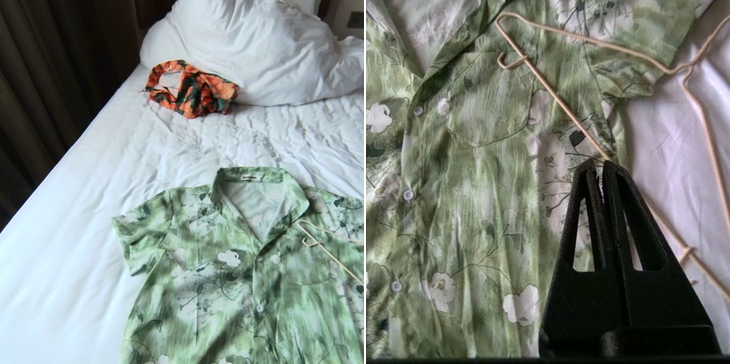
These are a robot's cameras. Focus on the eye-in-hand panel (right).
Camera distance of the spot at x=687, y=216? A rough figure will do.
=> 31 cm
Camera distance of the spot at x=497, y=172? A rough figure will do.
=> 37 cm
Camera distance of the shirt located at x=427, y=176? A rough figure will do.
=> 41 cm
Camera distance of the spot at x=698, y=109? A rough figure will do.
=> 32 cm
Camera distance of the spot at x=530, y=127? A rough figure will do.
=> 37 cm
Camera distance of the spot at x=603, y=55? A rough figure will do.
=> 35 cm
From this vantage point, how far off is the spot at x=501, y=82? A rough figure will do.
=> 39 cm
